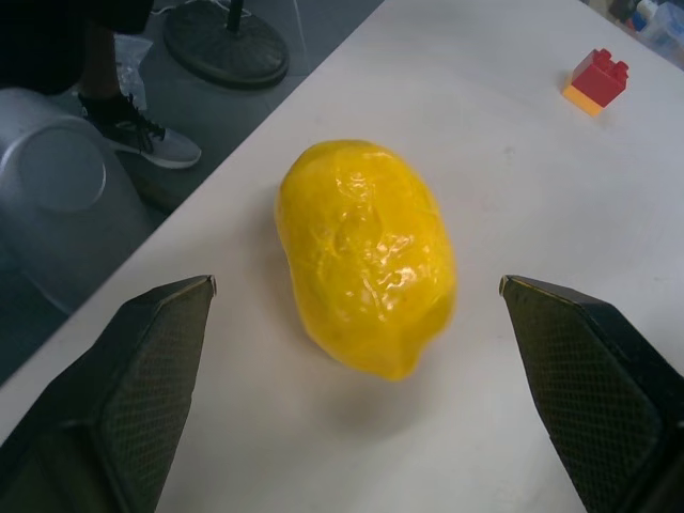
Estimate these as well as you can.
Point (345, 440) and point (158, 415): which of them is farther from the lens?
Point (345, 440).
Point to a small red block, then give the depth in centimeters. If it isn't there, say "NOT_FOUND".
(596, 79), 30 cm
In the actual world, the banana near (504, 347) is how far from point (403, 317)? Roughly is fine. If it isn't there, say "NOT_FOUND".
NOT_FOUND
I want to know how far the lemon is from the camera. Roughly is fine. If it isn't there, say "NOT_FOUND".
Around 11 cm.
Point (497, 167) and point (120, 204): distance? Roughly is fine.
Around 26 cm.
